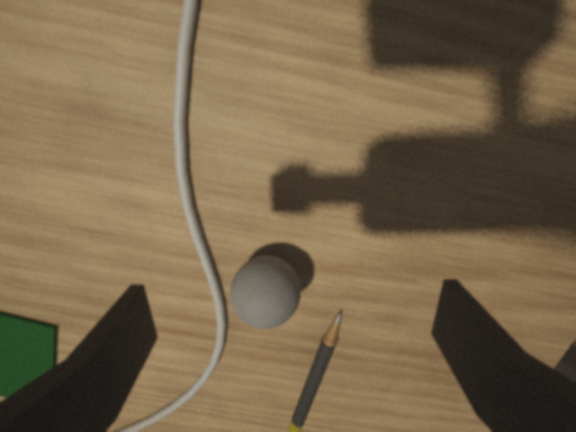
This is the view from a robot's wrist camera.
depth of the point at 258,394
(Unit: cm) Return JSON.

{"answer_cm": 23.3}

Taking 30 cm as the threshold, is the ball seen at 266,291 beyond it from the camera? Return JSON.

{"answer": false}

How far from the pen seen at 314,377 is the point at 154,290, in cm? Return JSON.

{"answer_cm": 12.3}

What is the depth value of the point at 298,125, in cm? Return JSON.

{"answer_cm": 15.6}

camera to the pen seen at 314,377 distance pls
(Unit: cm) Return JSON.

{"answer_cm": 21.1}

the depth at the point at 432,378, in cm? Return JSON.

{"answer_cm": 22.2}

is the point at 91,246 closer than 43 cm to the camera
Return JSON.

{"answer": true}

